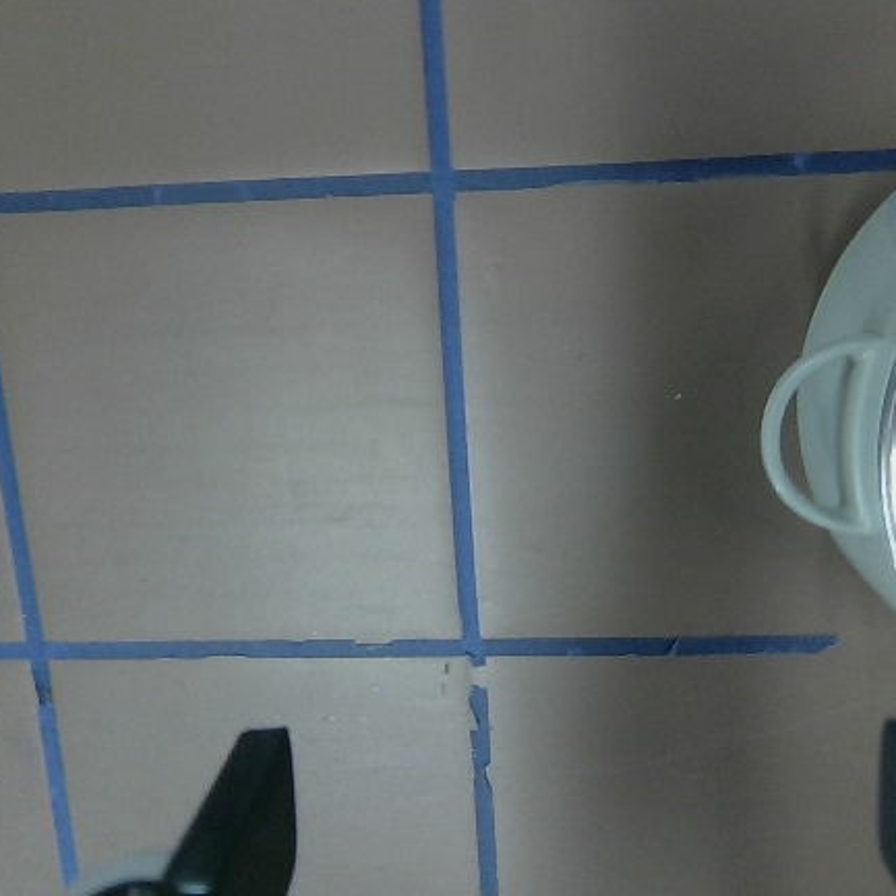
end effector advance needed to reach the pot handle = 7.8 inches
sideways alignment to the pot handle = 4.5 inches right
